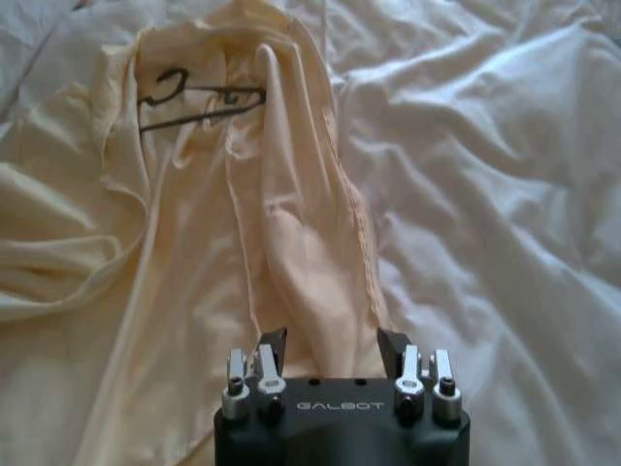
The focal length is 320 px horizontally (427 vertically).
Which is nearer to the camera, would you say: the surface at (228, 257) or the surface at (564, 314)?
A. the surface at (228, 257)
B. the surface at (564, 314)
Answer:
B
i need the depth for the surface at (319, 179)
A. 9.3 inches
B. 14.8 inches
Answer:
B
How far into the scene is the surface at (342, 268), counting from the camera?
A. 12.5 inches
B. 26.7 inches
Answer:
A
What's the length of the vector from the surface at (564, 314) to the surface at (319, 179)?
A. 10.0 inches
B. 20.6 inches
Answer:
A
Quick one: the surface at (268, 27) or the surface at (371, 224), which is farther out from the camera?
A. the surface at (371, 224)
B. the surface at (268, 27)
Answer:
B
